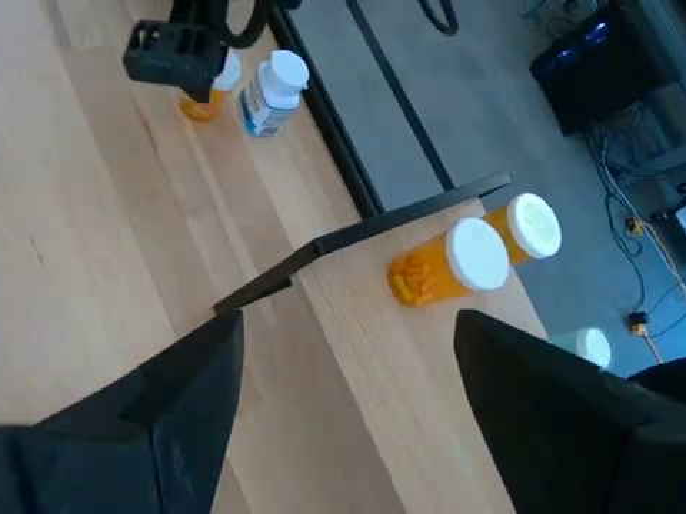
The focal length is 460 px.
Please compare point (282, 476) and point (563, 143) and say which is nearer to the camera. Point (282, 476)
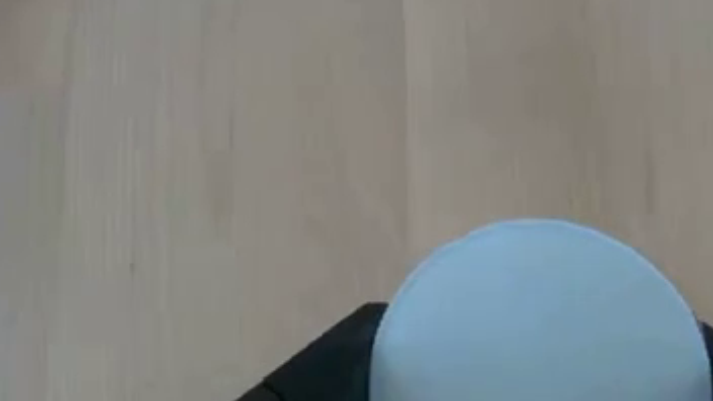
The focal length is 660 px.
Please compare point (685, 199) and point (432, 7) and say which is nearer to the camera. Point (685, 199)
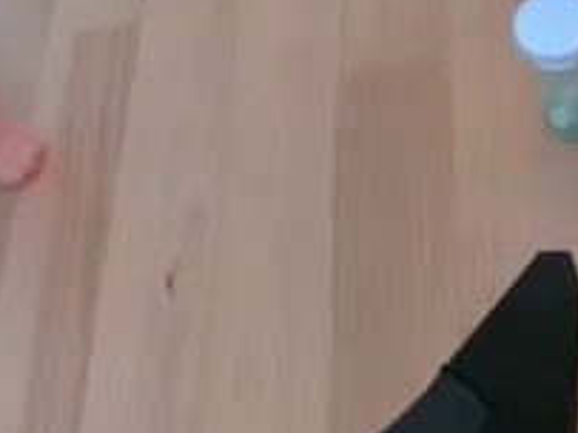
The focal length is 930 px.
Please compare point (462, 286) and point (55, 15) and say which is nearer to the camera. Point (462, 286)
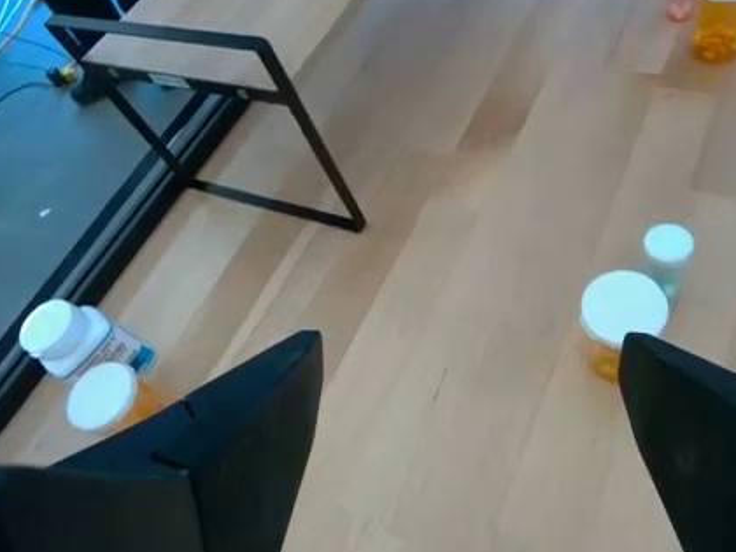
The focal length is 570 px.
Please compare point (28, 151) and point (395, 216) and say which is nearer to the camera. Point (395, 216)
